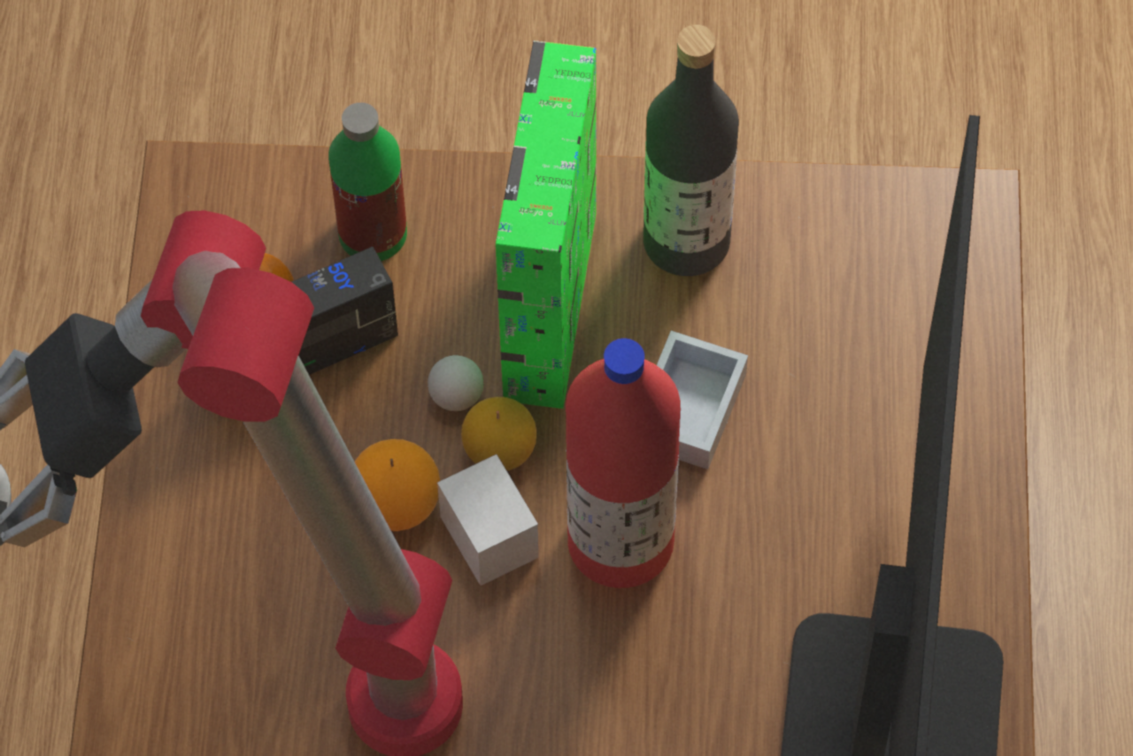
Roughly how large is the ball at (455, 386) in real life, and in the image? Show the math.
Physical span ~ 4.6 cm
Opposite edges: (455, 355), (455, 410)
Span in the image = 410 - 355 = 55 px
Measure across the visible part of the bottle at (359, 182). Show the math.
Physical span ~ 5.8 cm
Opposite edges: (332, 185), (401, 178)
Span in the image = sqrt((401 - 332)**2 + (185 - 178)**2) = 69 px
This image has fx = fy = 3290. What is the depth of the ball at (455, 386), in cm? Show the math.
Depth = focal length * physical span / span in the image = 3290 * 4.6 / 55 = 275.2 cm
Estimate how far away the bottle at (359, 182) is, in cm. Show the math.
Depth = focal length * physical span / span in the image = 3290 * 5.8 / 69 = 276.6 cm
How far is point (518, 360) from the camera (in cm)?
271.0
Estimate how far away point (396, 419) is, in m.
2.769
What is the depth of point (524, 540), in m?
2.665
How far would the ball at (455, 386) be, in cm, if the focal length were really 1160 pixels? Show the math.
Depth = focal length * physical span / span in the image = 1160 * 4.6 / 55 = 97.0 cm
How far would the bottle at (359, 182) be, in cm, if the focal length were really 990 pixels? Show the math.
Depth = focal length * physical span / span in the image = 990 * 5.8 / 69 = 83.2 cm
